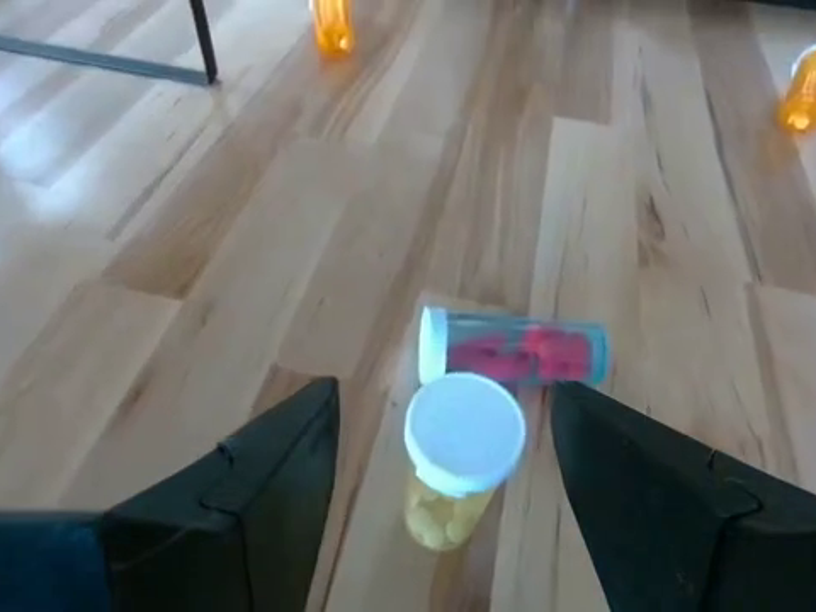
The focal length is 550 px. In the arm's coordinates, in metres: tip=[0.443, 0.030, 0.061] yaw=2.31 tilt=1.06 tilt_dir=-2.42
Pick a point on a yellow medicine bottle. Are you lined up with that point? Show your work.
Yellow medicine bottle: pixel (456, 458)
Going straight down, the gripper lands at: (451, 437)
Offset right in the picture ≈ 0.001 m
Offset up in the picture ≈ -0.005 m
Picture right, in the arm's axes = (cos(yaw), sin(yaw)) = (cos(2.31), sin(2.31)) = (-0.674, 0.739)
Picture up, in the arm's axes = (-sin(yaw), cos(yaw)) = (-0.739, -0.674)
Move = offset right · picture right + offset up · picture up = 0.001 · (-0.674, 0.739) + (-0.005) · (-0.739, -0.674) = (0.003, 0.004) m
New position = tip + move = (0.443, 0.030) + (0.003, 0.004) = (0.446, 0.034) m
Length of the move = √(0.003² + 0.004²) = 0.005 m
Lined up (within 0.02 m)? 0.005 < 0.02, so yes
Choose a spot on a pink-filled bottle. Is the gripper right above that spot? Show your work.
Pink-filled bottle: pixel (519, 351)
Going straight down, the gripper lands at: (451, 437)
Offset right in the picture ≈ 0.029 m
Offset up in the picture ≈ 0.054 m
Picture right, in the arm's axes = (cos(yaw), sin(yaw)) = (cos(2.31), sin(2.31)) = (-0.674, 0.739)
Picture up, in the arm's axes = (-sin(yaw), cos(yaw)) = (-0.739, -0.674)
Move = offset right · picture right + offset up · picture up = 0.029 · (-0.674, 0.739) + 0.054 · (-0.739, -0.674) = (-0.059, -0.015) m
New position = tip + move = (0.443, 0.030) + (-0.059, -0.015) = (0.384, 0.015) m
Length of the move = √((-0.059)² + (-0.015)²) = 0.061 m
Lined up (within 0.02 m)? 0.061 ≥ 0.02, so no
